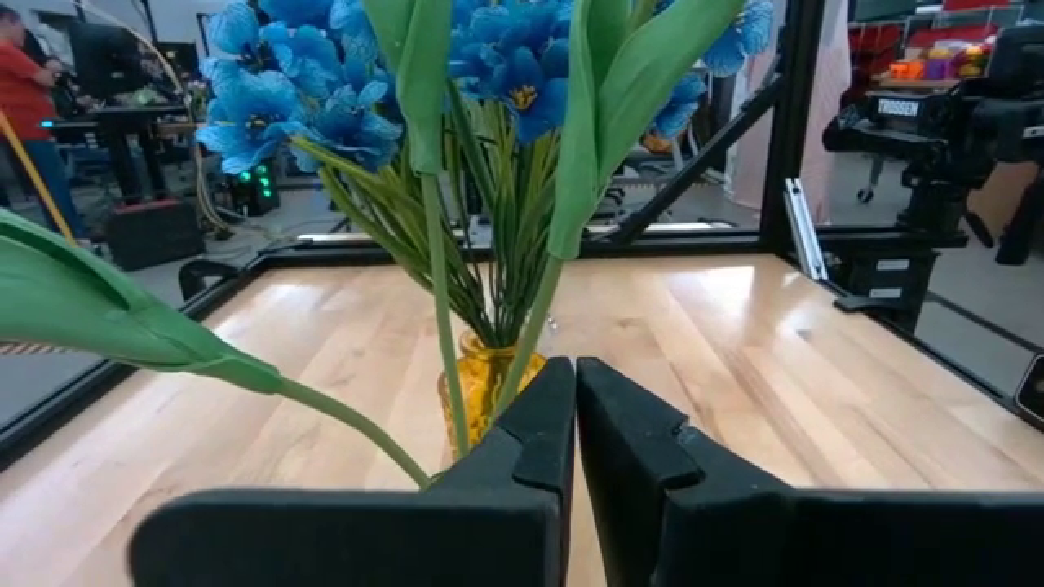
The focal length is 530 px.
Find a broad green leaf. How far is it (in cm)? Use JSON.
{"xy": [661, 51], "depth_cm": 11.2}
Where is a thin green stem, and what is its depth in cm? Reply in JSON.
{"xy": [552, 269], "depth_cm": 15.4}
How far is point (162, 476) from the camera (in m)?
0.352
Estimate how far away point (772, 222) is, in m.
0.744
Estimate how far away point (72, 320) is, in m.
0.089
